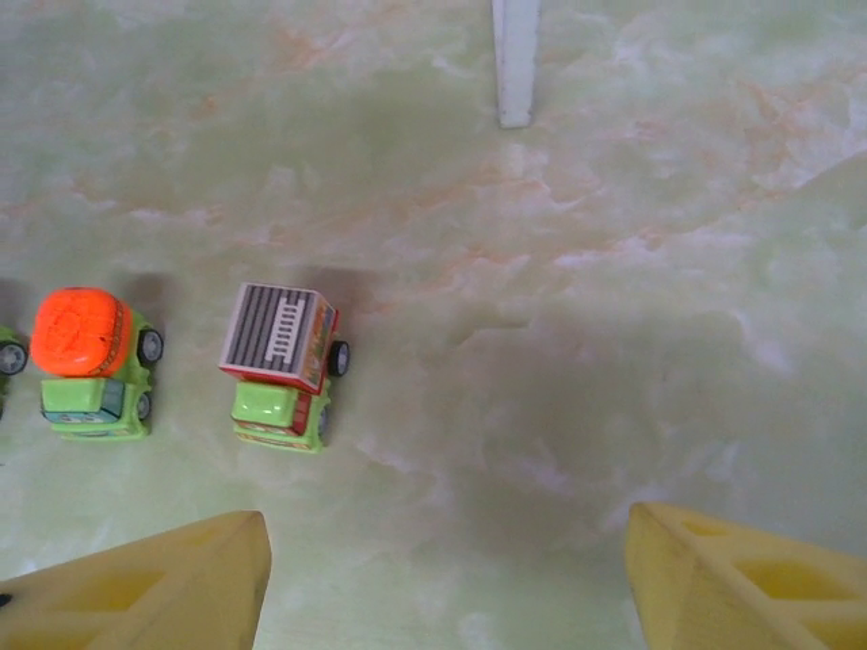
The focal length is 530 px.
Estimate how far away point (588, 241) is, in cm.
20.1
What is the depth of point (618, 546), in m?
0.17
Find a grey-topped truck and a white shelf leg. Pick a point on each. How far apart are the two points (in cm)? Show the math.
Grey-topped truck: at (283, 366), depth ≈ 15.8 cm
White shelf leg: at (516, 62), depth ≈ 18.3 cm
Gap across the image ≈ 12.7 cm
Depth gap = 18.3 - 15.8 = 2.5 cm
Total distance = √(gap across the image² + depth gap²) = √(12.7² + 2.5²) = 12.9 cm
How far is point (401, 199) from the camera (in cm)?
21.4
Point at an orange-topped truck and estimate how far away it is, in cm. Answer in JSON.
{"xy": [88, 358], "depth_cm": 16.8}
